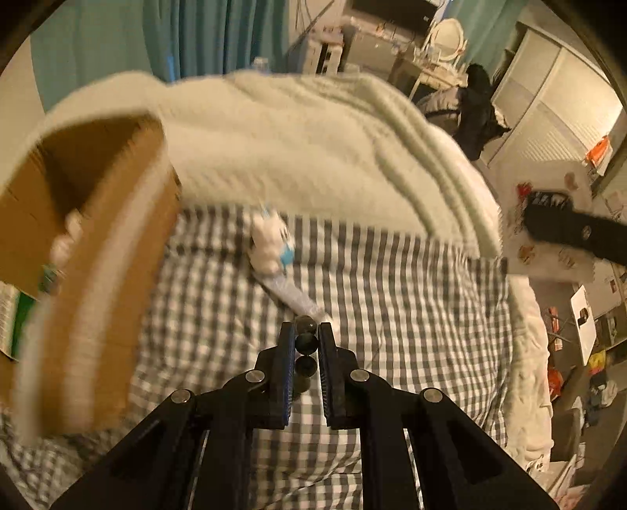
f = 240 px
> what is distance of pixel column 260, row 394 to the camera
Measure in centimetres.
7.7
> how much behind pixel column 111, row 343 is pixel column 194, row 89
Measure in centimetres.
28.2
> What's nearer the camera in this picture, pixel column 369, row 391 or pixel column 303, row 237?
pixel column 369, row 391
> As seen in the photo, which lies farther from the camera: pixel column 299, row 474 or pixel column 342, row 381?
pixel column 299, row 474
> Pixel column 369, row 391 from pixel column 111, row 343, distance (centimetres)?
18.9
